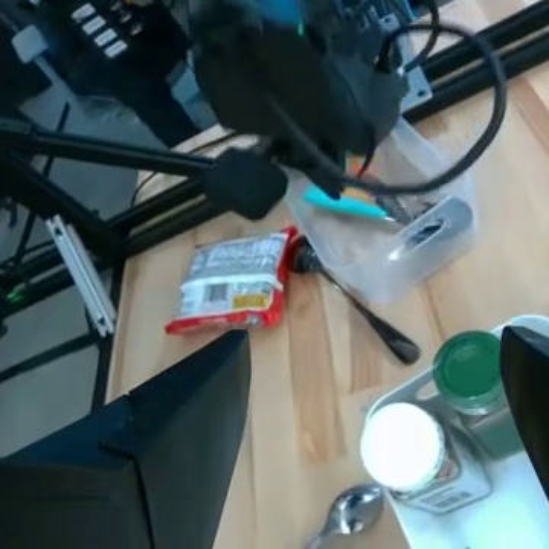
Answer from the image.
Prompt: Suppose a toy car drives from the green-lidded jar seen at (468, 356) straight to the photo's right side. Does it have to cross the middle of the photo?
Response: no

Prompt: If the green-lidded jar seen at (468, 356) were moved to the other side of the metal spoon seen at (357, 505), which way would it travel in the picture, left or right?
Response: left

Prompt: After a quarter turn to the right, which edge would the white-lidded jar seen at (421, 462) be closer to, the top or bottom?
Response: bottom

